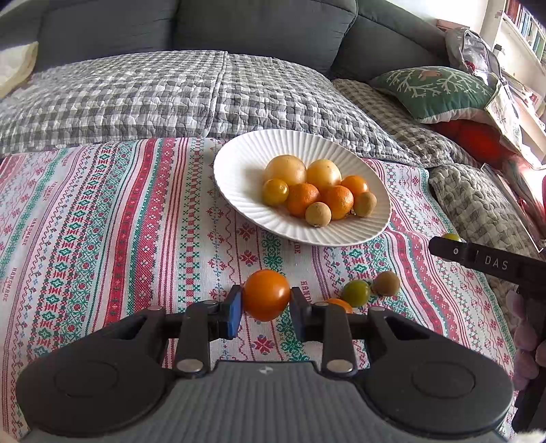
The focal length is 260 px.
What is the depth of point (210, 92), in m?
0.354
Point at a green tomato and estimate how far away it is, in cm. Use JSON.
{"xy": [356, 292], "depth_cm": 21.6}
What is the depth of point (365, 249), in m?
0.272
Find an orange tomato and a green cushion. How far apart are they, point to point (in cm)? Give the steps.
Orange tomato: at (265, 295), depth ≈ 14.2 cm
Green cushion: at (433, 89), depth ≈ 43.7 cm
Offset across the image ≈ 55.5 cm
Depth offset = 43.7 - 14.2 = 29.5 cm
Total distance = √(offset across the image² + depth offset²) = √(55.5² + 29.5²) = 62.9 cm
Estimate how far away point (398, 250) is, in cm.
27.9
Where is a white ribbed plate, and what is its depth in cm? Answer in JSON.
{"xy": [239, 164], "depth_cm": 29.8}
